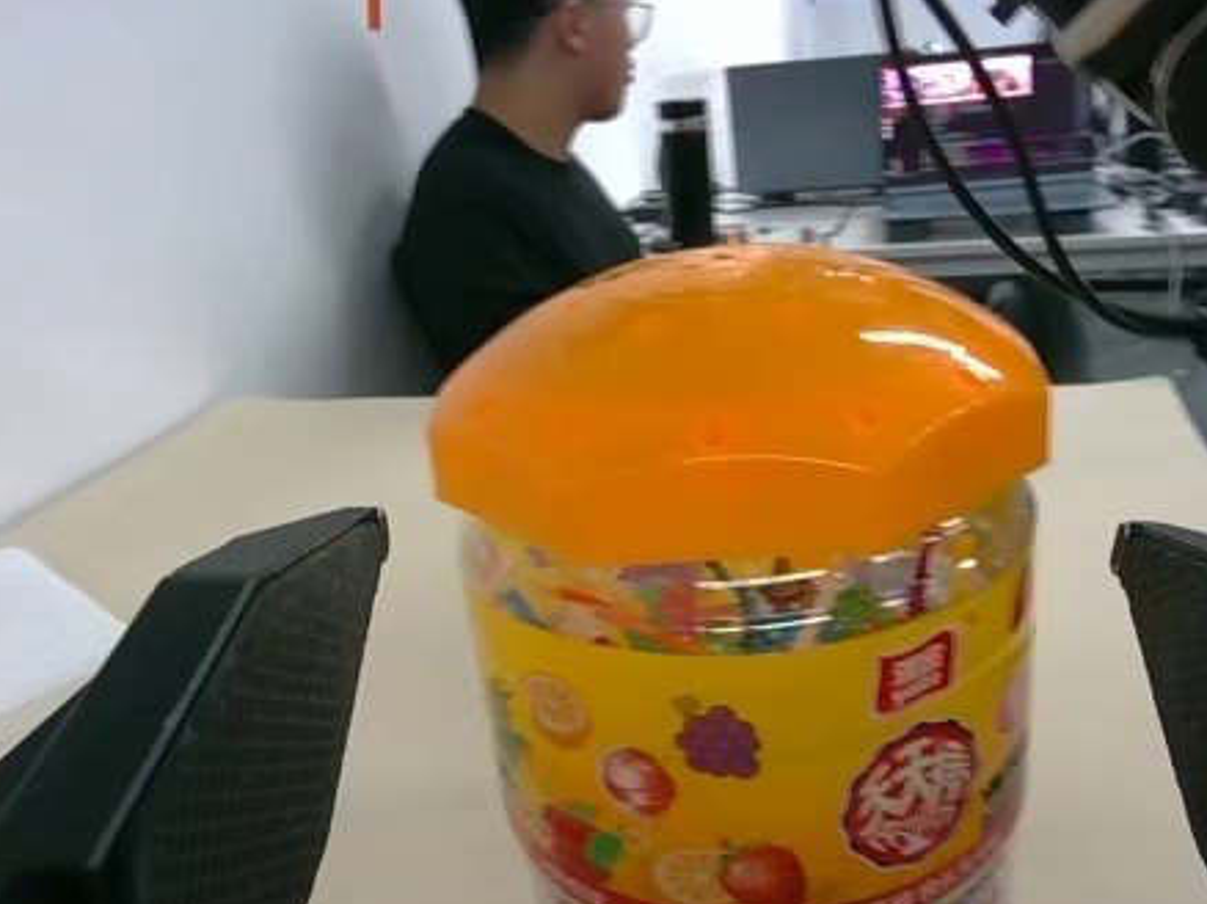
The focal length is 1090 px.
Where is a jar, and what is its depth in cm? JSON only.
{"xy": [753, 704], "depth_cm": 21.2}
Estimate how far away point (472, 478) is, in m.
0.227
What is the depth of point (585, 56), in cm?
111.6
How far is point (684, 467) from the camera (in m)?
0.200
